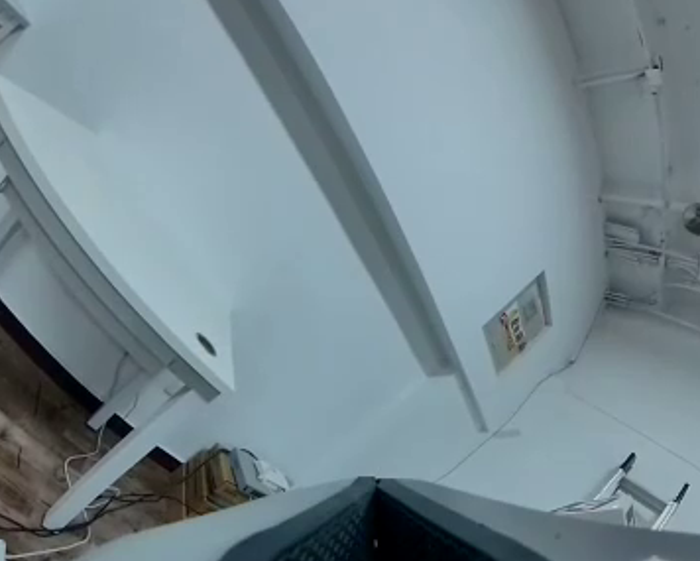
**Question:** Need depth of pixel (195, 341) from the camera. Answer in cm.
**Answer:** About 57.2 cm

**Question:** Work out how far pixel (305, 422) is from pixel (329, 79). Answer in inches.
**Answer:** About 54.8 in

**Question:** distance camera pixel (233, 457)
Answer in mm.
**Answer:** About 1078 mm

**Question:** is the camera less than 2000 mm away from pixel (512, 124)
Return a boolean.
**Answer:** True

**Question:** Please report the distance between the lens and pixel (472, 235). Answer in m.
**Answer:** About 1.279 m

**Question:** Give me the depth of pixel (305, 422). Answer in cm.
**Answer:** About 130.6 cm

